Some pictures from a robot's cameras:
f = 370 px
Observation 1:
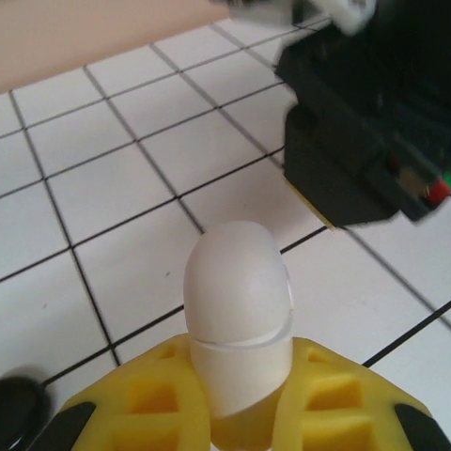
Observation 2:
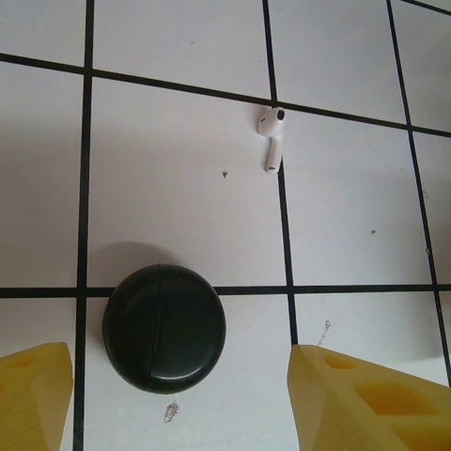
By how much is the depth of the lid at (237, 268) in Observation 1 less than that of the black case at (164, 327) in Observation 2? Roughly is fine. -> 8 centimeters
